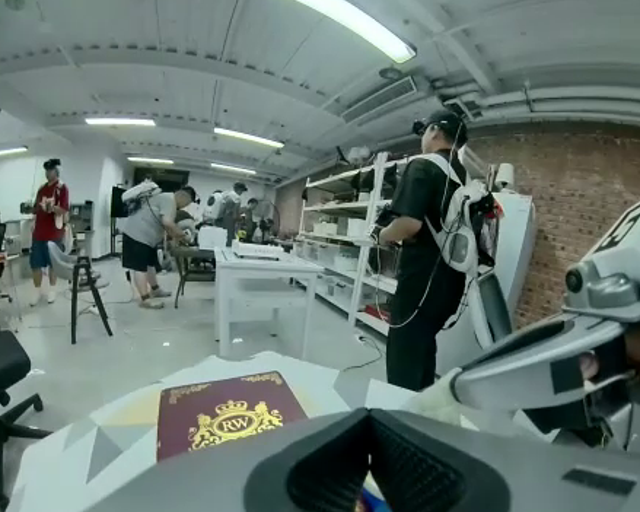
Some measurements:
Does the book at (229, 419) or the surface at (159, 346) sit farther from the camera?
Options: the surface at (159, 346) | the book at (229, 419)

the surface at (159, 346)

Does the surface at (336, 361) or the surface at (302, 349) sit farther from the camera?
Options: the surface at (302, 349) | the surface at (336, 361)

the surface at (336, 361)

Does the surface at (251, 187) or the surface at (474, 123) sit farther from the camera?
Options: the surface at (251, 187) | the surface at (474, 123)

the surface at (251, 187)

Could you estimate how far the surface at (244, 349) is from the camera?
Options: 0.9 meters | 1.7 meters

1.7 meters

